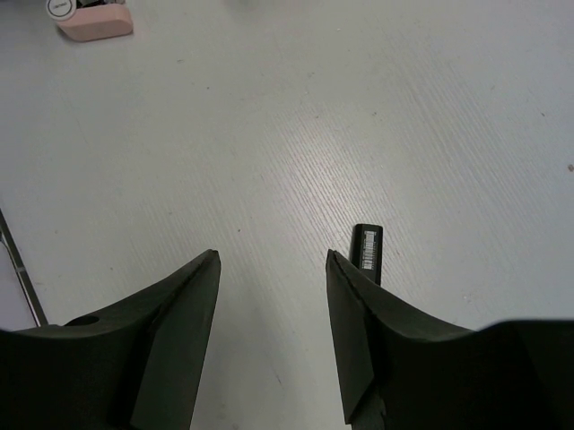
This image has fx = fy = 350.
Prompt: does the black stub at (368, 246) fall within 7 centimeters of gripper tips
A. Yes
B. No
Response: B

